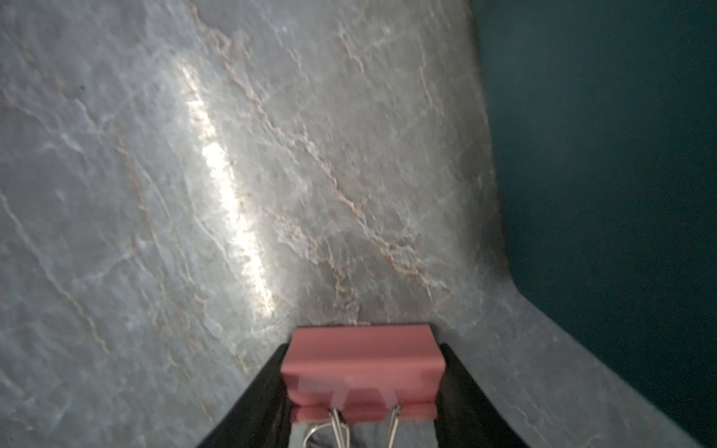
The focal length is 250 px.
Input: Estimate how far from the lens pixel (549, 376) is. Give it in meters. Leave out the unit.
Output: 0.100
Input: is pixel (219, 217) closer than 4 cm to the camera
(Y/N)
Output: N
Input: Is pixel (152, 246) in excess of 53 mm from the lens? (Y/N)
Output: Y
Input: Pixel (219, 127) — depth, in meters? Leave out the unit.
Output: 0.083
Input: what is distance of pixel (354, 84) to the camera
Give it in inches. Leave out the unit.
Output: 3.2
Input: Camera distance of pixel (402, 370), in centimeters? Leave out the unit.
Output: 7.8
